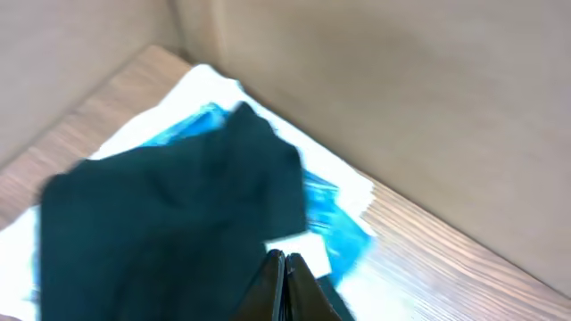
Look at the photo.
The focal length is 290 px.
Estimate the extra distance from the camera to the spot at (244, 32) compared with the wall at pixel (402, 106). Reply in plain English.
It's 5.0 centimeters deeper.
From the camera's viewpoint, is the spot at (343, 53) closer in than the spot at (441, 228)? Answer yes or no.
Yes
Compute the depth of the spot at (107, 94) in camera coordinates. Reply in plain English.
About 36.4 centimeters.
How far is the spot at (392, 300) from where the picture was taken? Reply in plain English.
The spot at (392, 300) sits about 32.0 centimeters away.
